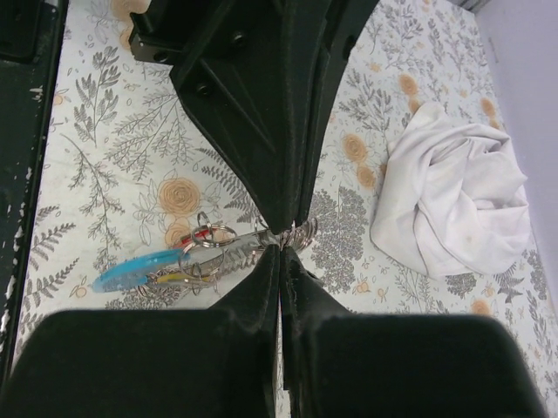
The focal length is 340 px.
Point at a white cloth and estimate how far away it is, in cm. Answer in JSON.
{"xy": [452, 215], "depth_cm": 46.3}
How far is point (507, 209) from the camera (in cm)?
46.5
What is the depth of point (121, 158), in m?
0.313
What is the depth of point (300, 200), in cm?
15.0
